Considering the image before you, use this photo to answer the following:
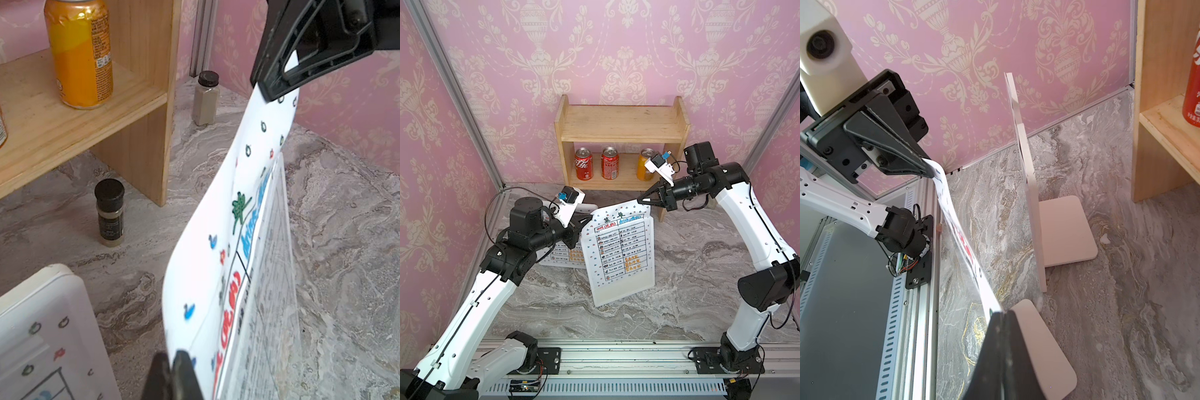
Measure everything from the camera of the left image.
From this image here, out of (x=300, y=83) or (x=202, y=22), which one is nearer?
(x=300, y=83)

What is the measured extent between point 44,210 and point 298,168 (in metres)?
0.49

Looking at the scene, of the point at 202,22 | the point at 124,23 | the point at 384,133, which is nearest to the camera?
the point at 124,23

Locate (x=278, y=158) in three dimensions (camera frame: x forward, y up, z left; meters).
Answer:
(0.204, 0.023, -0.045)

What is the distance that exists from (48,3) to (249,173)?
284 mm

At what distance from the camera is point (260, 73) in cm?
17.6

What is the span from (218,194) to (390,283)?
0.52 m

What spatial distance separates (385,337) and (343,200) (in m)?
0.24

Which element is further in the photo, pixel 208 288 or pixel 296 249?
pixel 296 249

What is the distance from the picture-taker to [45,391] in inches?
7.02

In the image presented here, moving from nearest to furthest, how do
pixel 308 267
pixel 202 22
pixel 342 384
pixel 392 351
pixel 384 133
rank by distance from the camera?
pixel 342 384
pixel 392 351
pixel 308 267
pixel 384 133
pixel 202 22

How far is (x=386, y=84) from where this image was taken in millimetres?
702

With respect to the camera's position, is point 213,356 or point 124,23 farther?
point 124,23

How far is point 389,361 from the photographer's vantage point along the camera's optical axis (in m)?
0.47

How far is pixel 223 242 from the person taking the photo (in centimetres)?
13.5

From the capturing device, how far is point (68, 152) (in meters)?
0.34

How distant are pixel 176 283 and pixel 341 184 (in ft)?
2.14

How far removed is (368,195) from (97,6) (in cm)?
57.9

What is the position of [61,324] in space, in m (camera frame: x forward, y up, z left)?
(0.168, -0.058, 0.070)

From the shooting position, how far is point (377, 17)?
7.68 inches

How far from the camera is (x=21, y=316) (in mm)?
148

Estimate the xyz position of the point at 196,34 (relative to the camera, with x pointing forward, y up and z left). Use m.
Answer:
(0.859, 0.407, 0.013)

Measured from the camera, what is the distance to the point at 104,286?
0.48 metres
